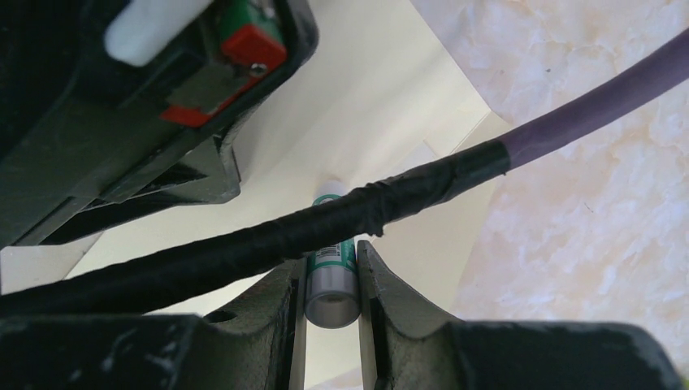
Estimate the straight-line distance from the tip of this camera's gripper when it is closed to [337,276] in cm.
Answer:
4.3

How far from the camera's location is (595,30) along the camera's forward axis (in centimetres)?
19.9

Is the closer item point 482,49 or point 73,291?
point 73,291

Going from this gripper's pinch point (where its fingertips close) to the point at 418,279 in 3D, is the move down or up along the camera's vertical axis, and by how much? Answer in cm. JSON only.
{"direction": "down", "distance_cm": 3.1}

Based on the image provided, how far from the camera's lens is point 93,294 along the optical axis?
2.44 inches

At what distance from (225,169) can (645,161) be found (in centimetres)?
27.9

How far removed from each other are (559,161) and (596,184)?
0.04 metres

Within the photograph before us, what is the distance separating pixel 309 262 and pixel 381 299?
1.47 inches

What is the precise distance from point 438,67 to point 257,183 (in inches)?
4.33

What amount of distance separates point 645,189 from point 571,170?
0.247 ft

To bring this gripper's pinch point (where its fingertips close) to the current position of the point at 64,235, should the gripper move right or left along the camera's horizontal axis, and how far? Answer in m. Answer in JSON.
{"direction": "left", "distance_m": 0.081}

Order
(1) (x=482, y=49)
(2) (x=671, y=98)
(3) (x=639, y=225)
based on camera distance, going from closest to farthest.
1. (1) (x=482, y=49)
2. (2) (x=671, y=98)
3. (3) (x=639, y=225)

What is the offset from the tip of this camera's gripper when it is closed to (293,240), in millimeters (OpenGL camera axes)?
(-7, 11, 71)

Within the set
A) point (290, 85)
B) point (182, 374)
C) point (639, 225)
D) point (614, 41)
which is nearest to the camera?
point (182, 374)

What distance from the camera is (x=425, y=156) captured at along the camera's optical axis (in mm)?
195

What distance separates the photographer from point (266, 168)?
0.17 m

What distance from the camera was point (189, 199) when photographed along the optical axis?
0.14 meters

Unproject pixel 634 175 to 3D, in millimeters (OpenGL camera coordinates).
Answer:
(203, 16, -243)

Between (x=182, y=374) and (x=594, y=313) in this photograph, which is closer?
(x=182, y=374)

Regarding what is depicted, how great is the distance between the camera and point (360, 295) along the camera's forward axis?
8.7 cm

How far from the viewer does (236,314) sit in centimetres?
7.3

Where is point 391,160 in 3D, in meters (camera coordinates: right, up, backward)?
(0.025, 0.020, -0.190)

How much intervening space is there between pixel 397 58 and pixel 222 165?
104mm

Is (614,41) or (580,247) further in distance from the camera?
(580,247)

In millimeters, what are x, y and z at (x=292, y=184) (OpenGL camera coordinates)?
(-27, 7, -179)

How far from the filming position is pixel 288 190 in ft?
0.59

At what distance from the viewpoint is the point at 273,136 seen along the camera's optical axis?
169 millimetres
